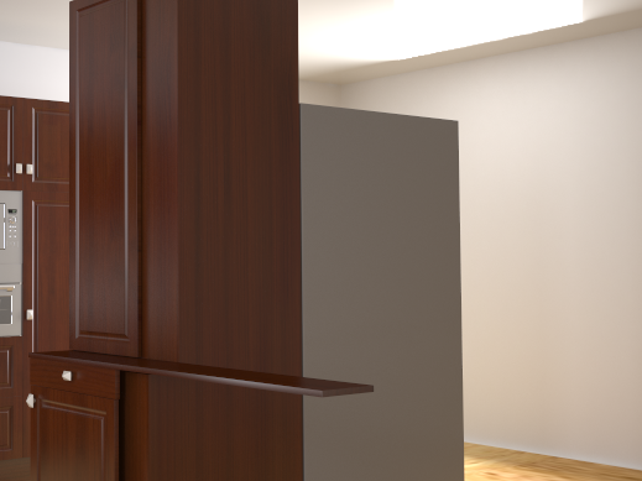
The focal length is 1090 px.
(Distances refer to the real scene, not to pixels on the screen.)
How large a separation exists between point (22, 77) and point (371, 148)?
277 cm

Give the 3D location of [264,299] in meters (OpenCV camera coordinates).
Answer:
(-0.21, 0.22, 4.03)

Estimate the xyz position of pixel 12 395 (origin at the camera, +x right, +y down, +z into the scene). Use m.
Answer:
(-1.60, 0.81, 5.60)

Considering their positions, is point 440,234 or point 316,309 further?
point 440,234

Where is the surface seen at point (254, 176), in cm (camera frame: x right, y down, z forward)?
(-25, -24, 401)

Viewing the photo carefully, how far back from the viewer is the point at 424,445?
4602 mm

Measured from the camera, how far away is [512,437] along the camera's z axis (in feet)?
22.7

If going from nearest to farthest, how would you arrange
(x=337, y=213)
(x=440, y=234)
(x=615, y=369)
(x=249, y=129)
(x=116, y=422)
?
(x=116, y=422) → (x=249, y=129) → (x=337, y=213) → (x=440, y=234) → (x=615, y=369)

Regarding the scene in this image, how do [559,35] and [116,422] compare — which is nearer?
[116,422]

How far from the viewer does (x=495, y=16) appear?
589cm

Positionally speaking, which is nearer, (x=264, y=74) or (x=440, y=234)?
(x=264, y=74)

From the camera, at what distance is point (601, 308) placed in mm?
6449

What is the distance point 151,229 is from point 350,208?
854 millimetres

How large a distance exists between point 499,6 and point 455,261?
161 cm

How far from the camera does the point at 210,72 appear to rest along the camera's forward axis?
153 inches

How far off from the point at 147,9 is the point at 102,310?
3.75 feet

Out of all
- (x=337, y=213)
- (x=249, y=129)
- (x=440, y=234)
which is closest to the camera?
(x=249, y=129)

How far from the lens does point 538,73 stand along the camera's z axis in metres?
6.77

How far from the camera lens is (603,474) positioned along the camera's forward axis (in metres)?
6.09

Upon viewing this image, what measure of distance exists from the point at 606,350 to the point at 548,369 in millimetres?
420

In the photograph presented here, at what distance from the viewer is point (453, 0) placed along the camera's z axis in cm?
550

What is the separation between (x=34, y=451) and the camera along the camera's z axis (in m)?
4.15

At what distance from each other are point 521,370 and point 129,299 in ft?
11.5
